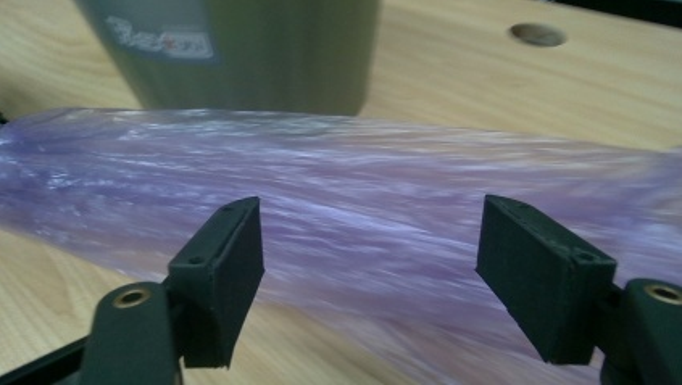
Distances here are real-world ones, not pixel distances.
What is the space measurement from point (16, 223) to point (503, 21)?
410 mm

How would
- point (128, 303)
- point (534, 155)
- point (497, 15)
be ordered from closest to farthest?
point (128, 303)
point (534, 155)
point (497, 15)

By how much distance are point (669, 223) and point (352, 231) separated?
0.540ft

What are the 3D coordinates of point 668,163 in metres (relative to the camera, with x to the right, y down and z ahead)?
(0.196, -0.017, 0.210)

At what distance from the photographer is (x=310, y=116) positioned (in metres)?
0.211

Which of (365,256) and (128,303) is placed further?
(365,256)

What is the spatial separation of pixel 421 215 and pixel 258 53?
0.372ft

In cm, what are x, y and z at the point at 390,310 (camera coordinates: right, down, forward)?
(2.2, 5.1, 15.3)

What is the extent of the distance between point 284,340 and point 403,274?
0.060 m

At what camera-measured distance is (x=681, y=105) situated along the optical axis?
0.828 ft

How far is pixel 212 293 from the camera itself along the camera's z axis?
6.6cm

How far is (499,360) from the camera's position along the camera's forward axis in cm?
14.0

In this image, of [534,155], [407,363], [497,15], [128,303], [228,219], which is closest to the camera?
[128,303]

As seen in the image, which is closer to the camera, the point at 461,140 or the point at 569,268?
the point at 569,268

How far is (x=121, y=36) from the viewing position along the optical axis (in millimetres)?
167

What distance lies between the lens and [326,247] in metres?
0.172

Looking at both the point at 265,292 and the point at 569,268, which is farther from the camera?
the point at 265,292

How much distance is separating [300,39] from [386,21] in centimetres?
20.4

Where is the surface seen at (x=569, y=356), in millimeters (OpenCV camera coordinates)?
(47, 34, 72)

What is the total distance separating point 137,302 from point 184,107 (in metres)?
0.155

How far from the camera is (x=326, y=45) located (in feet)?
0.601

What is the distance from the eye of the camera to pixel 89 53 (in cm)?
29.7

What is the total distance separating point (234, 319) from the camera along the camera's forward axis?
0.248ft
